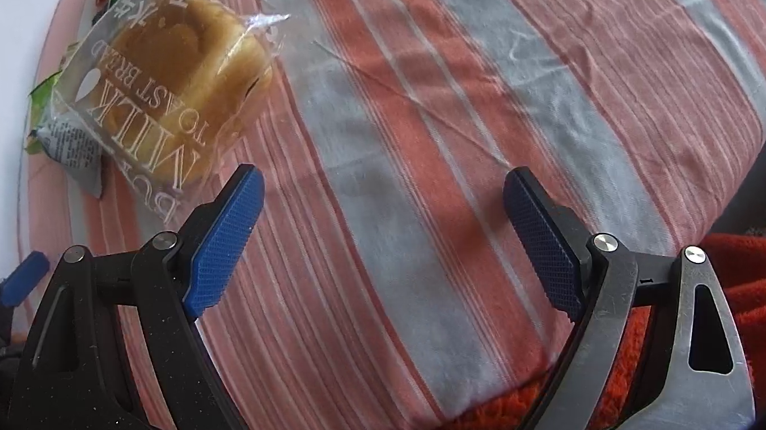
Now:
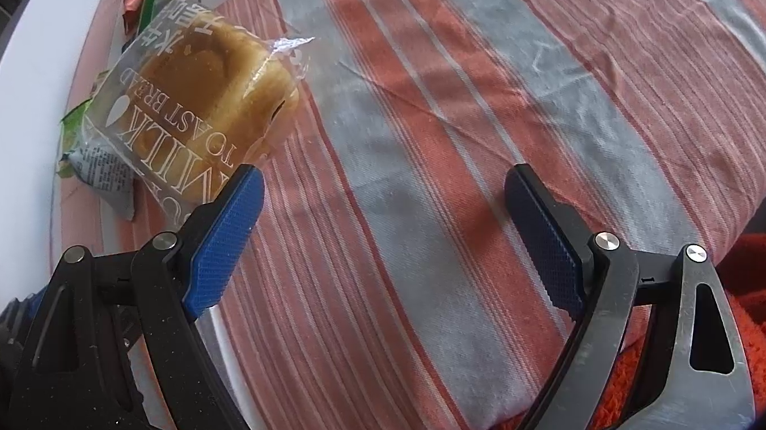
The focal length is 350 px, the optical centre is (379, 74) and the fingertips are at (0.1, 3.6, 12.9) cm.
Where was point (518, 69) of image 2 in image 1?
[494, 57]
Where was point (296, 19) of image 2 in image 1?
out of view
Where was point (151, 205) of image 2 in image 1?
[120, 182]
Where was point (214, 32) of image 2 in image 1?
[189, 5]
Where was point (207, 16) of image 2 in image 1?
out of view
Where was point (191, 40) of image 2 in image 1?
[165, 13]
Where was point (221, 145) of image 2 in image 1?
[193, 122]
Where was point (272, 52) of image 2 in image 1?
[248, 28]
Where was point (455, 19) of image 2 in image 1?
[433, 4]
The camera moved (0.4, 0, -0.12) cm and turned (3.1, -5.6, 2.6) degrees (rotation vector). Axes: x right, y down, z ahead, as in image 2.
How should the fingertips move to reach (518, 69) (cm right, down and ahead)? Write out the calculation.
Match in image 1: (494, 57)
Lens distortion: too large to triangulate
Estimated depth ≈ 13.6 cm
Right of the camera ≈ 5.7 cm
Down from the camera ≈ -0.2 cm
From the fingertips = (right, down, depth) - fingertips = (5.7, -0.2, 13.6) - (0.1, 3.6, 12.9) = (5.6, -3.8, 0.7) cm
Between the fingers? no
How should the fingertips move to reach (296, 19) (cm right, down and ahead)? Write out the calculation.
Match in image 1: out of view, so can't triangulate
Estimated depth ≈ 19.2 cm
Right of the camera ≈ -4.7 cm
Down from the camera ≈ -3.1 cm
From the fingertips = (right, down, depth) - fingertips = (-4.7, -3.1, 19.2) - (0.1, 3.6, 12.9) = (-4.8, -6.7, 6.3) cm
Between the fingers? no
